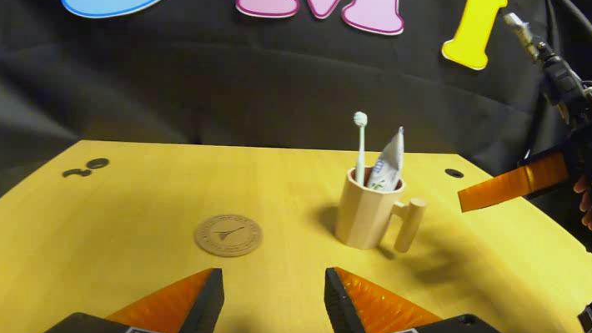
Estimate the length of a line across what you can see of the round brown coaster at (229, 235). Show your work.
True size ~ 9.0 cm
Edges: (193, 235), (263, 235)
Apparent size = 263 - 193 = 70 px
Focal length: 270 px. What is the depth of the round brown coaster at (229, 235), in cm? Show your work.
Depth = focal length * true size / apparent size = 270 * 9.0 / 70 = 34.7 cm
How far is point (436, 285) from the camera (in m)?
0.250
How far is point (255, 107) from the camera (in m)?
0.560
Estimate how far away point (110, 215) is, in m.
0.328
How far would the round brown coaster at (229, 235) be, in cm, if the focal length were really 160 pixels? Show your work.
Depth = focal length * true size / apparent size = 160 * 9.0 / 70 = 20.6 cm
